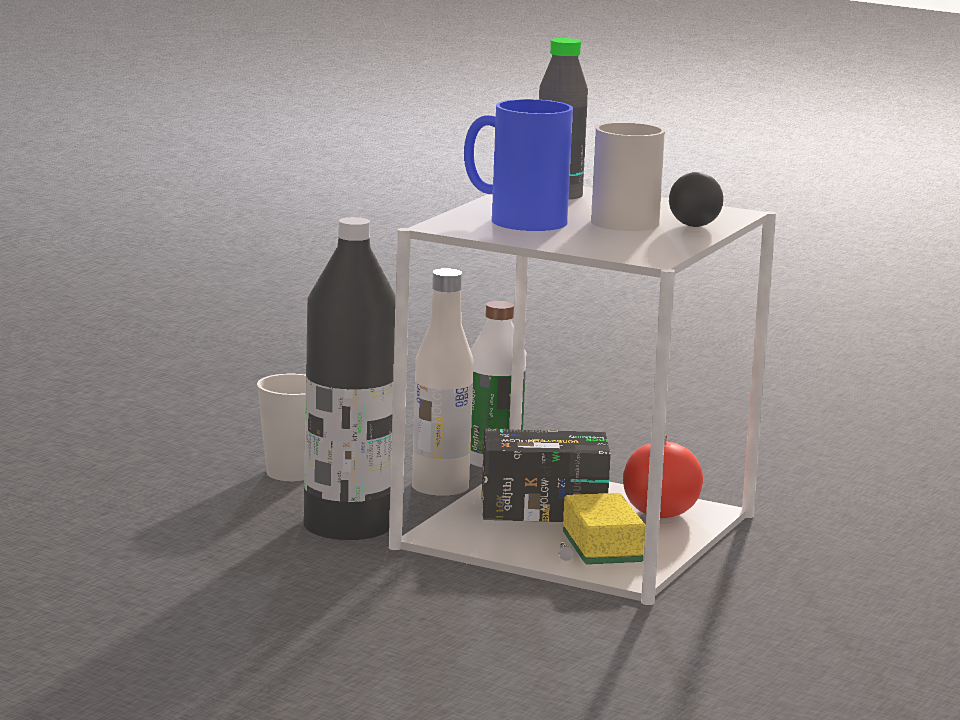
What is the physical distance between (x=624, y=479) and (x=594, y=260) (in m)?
0.328

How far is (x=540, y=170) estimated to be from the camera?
7.429 ft

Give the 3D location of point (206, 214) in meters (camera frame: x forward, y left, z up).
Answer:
(3.650, 0.412, 0.219)

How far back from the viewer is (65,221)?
11.731ft

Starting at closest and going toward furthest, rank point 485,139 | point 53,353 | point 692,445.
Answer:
1. point 692,445
2. point 53,353
3. point 485,139

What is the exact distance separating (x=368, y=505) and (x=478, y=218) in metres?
0.302

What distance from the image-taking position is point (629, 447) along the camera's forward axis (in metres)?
2.677

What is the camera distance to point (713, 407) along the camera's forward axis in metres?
2.827

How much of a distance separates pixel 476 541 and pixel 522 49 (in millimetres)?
2951

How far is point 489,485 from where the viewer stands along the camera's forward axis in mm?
2409

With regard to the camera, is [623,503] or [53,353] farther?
[53,353]

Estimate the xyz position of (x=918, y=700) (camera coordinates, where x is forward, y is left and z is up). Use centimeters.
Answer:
(206.3, -37.4, -29.0)

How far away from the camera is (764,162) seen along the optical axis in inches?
163.80

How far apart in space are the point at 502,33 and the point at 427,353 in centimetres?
300.0

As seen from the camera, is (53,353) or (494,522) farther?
(53,353)

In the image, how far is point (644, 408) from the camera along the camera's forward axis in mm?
2814

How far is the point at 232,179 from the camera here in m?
3.884
